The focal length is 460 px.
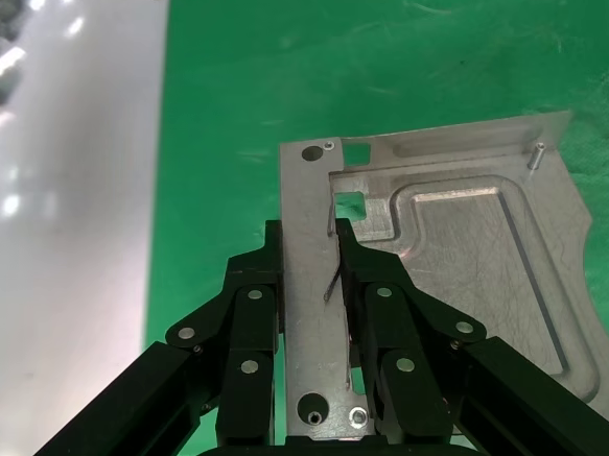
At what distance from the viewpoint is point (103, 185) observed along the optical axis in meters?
0.454

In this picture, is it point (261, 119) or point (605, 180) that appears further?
point (261, 119)

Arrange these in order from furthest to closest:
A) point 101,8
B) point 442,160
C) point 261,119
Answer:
point 101,8
point 261,119
point 442,160

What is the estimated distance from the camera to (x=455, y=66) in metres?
0.240

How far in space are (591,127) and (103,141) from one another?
431 mm

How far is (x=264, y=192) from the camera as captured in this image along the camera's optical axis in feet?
0.843

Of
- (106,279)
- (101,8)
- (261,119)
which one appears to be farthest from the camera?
(101,8)

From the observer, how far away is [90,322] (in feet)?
1.379

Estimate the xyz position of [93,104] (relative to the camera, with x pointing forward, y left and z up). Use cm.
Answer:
(48.8, 23.4, 13.7)

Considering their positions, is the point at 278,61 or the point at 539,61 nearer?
the point at 539,61

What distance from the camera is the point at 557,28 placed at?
0.228 m

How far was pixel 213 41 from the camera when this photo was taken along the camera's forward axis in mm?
295

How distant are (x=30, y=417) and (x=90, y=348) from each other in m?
0.093

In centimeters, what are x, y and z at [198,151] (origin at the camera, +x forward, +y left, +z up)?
(27.8, 6.6, 4.7)

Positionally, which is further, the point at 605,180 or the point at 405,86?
the point at 405,86

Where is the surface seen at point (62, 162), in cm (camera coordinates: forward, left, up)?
(48.2, 26.7, 7.2)

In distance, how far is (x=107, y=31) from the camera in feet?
1.674

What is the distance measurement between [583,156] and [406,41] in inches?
4.23

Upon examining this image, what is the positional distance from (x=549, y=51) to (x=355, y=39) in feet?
0.327

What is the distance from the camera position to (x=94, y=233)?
443 mm

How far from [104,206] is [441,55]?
0.347 m

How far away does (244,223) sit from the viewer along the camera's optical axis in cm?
25.6

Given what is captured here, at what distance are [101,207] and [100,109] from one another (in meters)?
0.116
